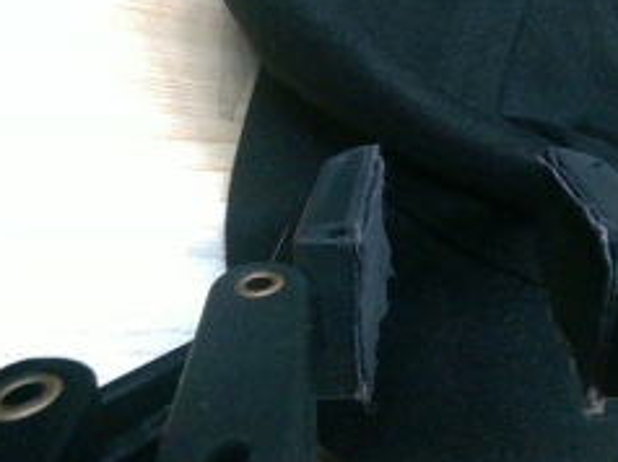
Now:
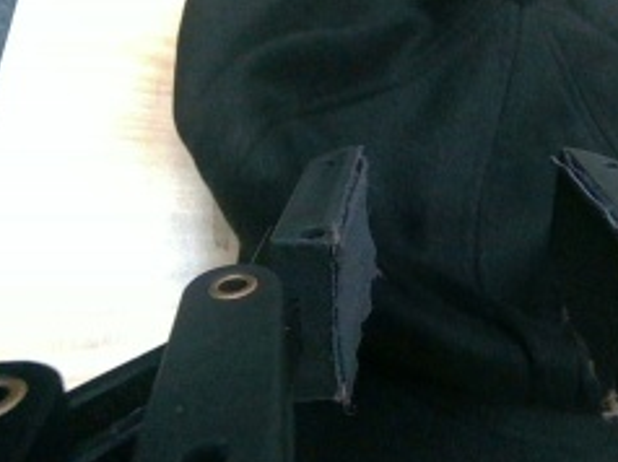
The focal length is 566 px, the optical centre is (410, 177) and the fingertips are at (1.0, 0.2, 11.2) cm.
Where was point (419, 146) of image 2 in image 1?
[444, 18]
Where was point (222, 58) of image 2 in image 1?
out of view
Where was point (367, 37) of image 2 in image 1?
out of view
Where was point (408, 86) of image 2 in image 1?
out of view
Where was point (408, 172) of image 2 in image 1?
[431, 41]
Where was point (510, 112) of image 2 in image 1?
out of view
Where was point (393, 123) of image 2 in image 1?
out of view
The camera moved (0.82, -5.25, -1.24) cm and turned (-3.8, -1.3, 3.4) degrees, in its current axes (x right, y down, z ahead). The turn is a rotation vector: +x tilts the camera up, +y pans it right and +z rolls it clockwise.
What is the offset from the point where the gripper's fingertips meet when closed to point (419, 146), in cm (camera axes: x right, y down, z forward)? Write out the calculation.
Match in image 1: (444, 18)
Lens distortion: small
With the camera's turn undone = (444, 18) rotated by (3.8, 1.3, -3.4) degrees = (447, -26)
Parallax in y = -26 − 146 = -172 px
Pixels from centre = -26 − 177 = -203 px
Depth = (focal length × move down − pixels from centre × move ahead) ÷ parallax = (566 × (-5.25) − (-203) × (-1.24)) ÷ (-172) = (-2971.5 − 251.72) ÷ (-172) = -3223.22 ÷ (-172) = 18.7 cm
Right of the camera = (x − centre x) × depth ÷ focal length = (419 − 410) × 18.7 ÷ 566 = 0.3 cm
Down from the camera = (y − centre y) × depth ÷ focal length = (146 − 177) × 18.7 ÷ 566 = -1.0 cm
From the fingertips = (right, down, depth) − fingertips = (0.3, -1.0, 18.7) − (1.0, 0.2, 11.2) = (-0.7, -1.2, 7.5) cm
Would closing now pinch that exact spot? no
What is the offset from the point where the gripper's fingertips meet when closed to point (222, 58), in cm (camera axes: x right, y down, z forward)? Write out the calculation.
Match in image 1: out of view, so can't triangulate
Depth by eye ≈ 16.1 cm
Right of the camera = (x − centre x) × depth ÷ focal length = (222 − 410) × 16.1 ÷ 566 = -5.3 cm
Down from the camera = (y − centre y) × depth ÷ focal length = (58 − 177) × 16.1 ÷ 566 = -3.4 cm
From the fingertips = (right, down, depth) − fingertips = (-5.3, -3.4, 16.1) − (1.0, 0.2, 11.2) = (-6.3, -3.6, 4.9) cm
Would closing now pinch that exact spot? no
